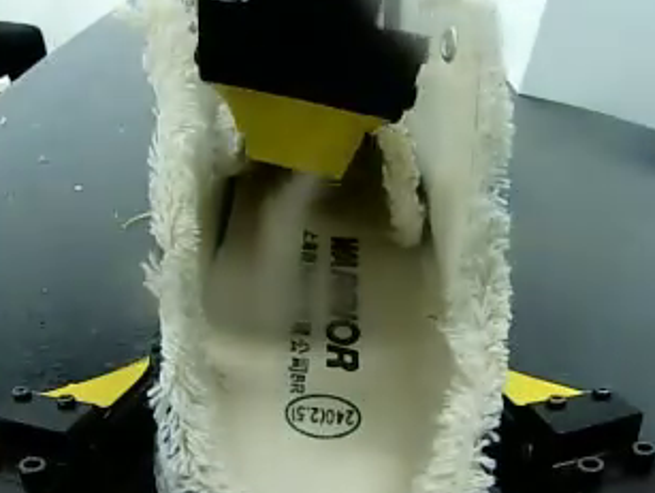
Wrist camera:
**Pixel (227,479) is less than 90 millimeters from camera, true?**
Yes.

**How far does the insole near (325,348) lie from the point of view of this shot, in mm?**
~108 millimeters.

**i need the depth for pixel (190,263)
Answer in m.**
~0.086 meters.

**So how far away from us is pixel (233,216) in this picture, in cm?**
~13.4 centimeters.

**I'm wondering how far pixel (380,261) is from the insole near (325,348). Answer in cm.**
~3.2 centimeters.

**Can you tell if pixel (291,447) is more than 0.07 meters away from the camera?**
Yes.

